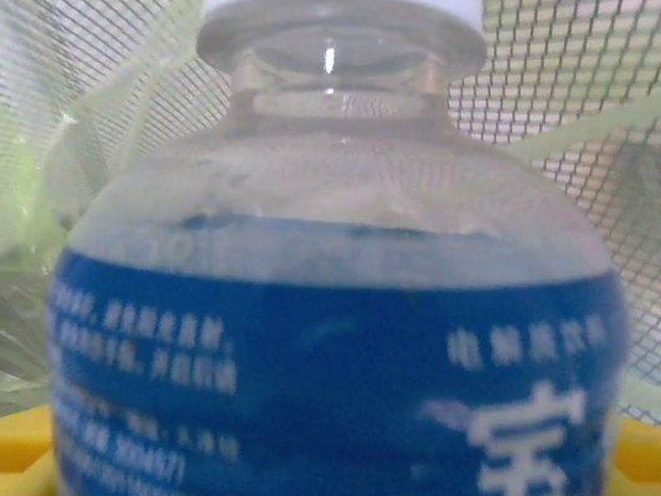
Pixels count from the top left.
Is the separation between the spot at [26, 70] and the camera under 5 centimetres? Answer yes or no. No.
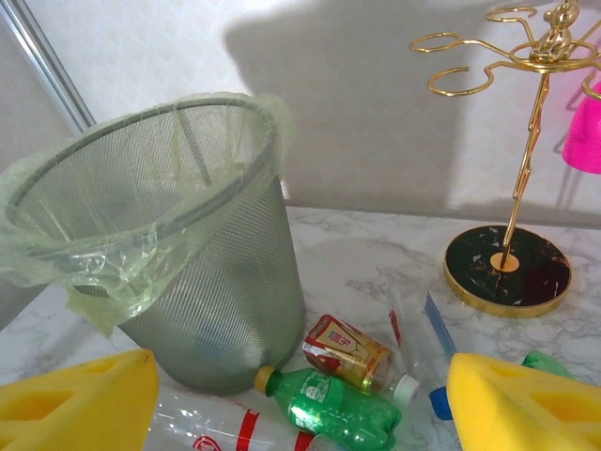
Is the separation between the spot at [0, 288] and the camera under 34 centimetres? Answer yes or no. No.
